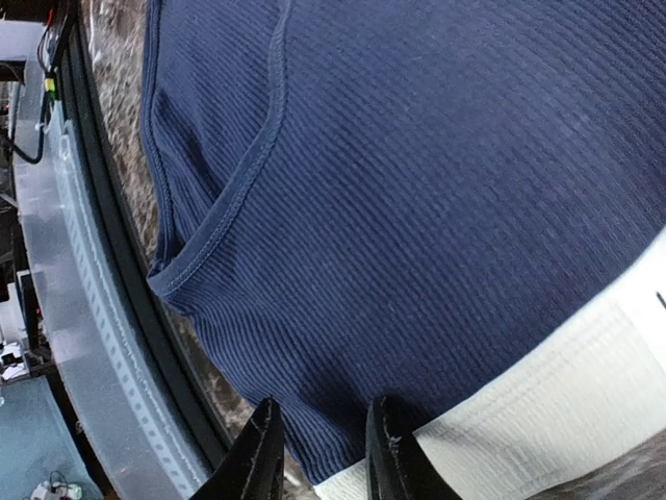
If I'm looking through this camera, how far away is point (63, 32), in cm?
23.0 cm
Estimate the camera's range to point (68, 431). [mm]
612 mm
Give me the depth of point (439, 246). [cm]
7.5 cm
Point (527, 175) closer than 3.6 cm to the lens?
No
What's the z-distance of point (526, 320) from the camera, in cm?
6.6 cm
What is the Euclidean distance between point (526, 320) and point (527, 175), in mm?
30 mm
